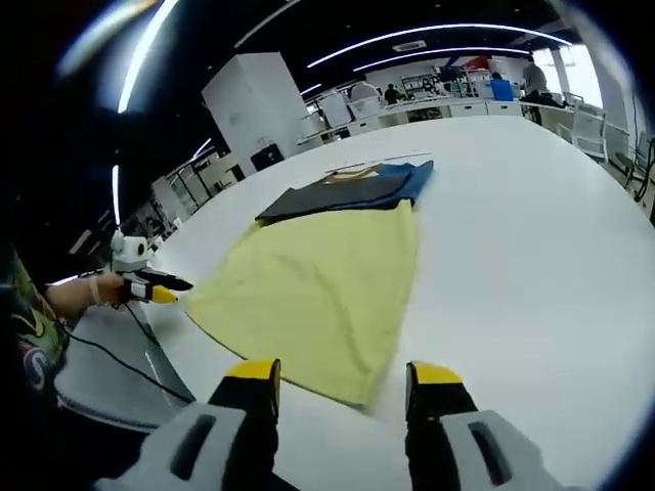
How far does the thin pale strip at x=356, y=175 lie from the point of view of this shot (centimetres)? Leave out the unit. 43.6
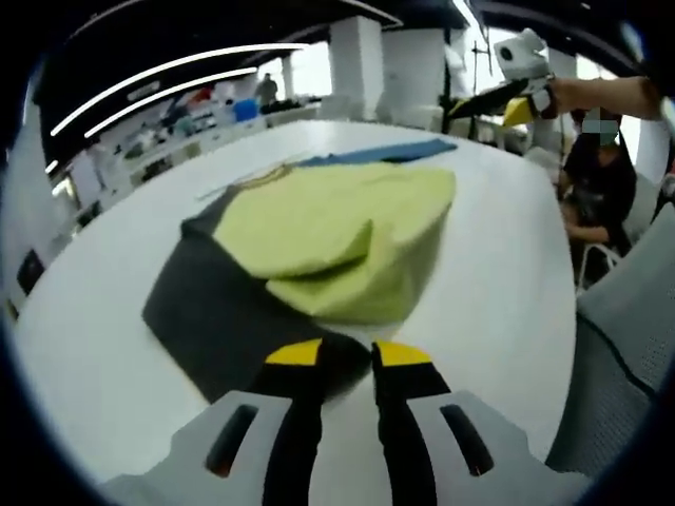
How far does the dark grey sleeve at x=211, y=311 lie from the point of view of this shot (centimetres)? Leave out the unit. 14.9
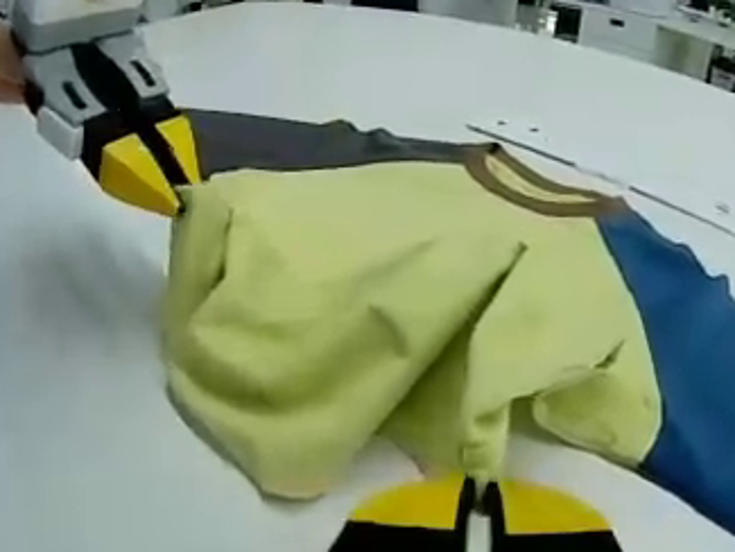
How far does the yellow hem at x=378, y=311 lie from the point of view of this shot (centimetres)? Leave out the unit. 17.8
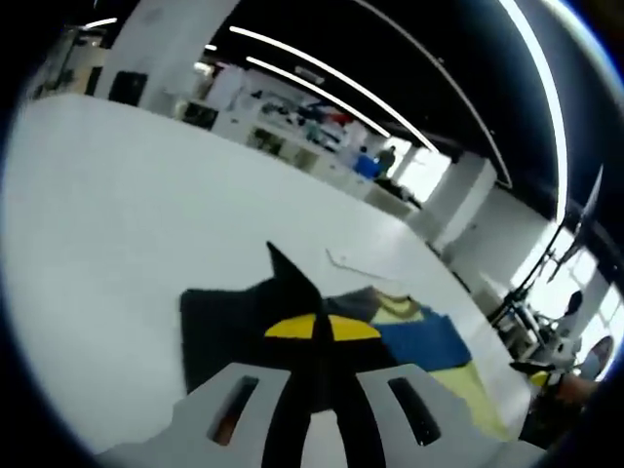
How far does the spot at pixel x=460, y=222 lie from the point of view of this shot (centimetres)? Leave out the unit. 361.3
